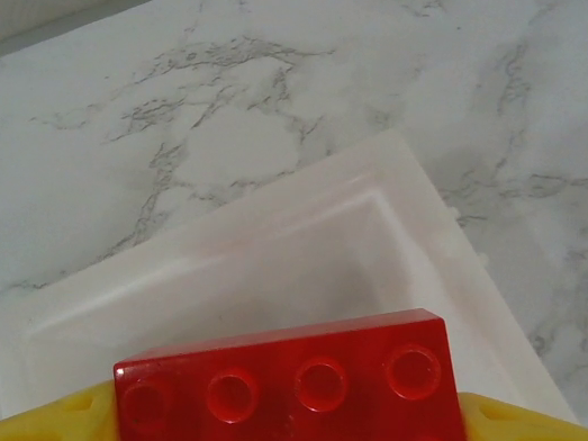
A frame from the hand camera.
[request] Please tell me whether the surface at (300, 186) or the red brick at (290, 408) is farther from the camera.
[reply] The surface at (300, 186) is more distant.
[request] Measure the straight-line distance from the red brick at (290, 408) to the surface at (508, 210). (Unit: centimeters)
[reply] Looks like 15.5 centimeters.
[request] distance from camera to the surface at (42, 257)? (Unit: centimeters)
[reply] About 19.8 centimeters.
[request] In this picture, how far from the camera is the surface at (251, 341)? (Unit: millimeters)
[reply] I'd say 84 millimeters.
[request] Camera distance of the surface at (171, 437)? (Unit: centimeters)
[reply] Roughly 7.8 centimeters.
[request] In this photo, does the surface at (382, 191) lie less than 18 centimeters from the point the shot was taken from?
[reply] yes
